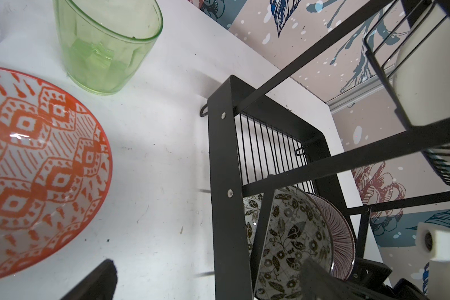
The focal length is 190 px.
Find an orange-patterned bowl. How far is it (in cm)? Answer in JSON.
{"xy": [25, 163], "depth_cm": 15.0}
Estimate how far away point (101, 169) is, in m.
0.144
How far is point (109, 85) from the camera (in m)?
0.199
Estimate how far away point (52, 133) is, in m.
0.156
